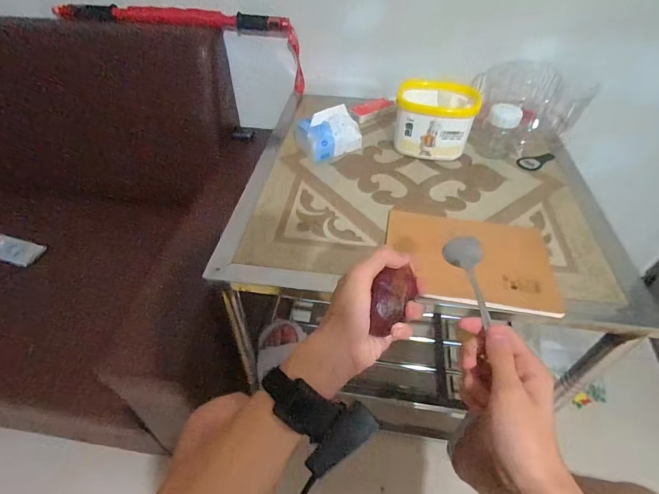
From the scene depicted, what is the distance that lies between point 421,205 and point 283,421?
0.471 metres

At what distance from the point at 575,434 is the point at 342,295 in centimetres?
159.1

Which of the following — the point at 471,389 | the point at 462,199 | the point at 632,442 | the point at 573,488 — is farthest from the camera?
the point at 632,442

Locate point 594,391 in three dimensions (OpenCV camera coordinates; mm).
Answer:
(754, 411, 1061)

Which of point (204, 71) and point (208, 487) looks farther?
point (204, 71)

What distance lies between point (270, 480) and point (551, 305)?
43.8 centimetres

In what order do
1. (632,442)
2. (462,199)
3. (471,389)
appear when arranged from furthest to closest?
(632,442)
(462,199)
(471,389)

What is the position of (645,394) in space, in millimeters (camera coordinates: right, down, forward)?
(1073, 502, 1267)

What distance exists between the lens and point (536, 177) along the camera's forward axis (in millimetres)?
751

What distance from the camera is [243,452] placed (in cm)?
30.0

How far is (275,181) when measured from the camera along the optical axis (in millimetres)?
728

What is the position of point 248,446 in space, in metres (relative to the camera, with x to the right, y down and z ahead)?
(-0.066, 0.162, 0.303)

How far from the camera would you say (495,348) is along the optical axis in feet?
1.100

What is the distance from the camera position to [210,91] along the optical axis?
95.2cm

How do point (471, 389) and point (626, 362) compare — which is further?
point (626, 362)

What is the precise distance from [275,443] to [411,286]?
0.609ft

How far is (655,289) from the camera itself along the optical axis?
123.7 cm

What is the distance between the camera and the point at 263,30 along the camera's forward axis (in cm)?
93.5

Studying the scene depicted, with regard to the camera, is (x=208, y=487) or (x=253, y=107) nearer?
(x=208, y=487)

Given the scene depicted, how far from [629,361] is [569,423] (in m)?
0.336

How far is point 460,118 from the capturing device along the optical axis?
717 mm

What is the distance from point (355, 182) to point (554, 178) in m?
0.401

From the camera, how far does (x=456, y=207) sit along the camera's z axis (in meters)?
0.681
